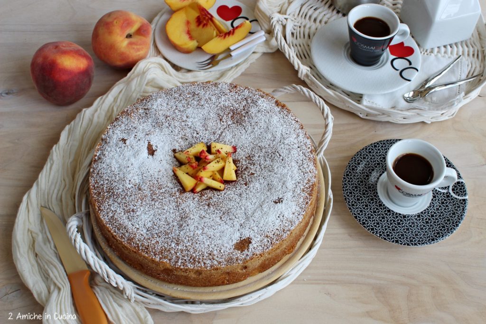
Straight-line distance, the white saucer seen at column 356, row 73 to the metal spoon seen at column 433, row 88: 4 in.
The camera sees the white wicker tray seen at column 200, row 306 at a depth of 26 in.
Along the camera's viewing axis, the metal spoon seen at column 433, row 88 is 31 in out.
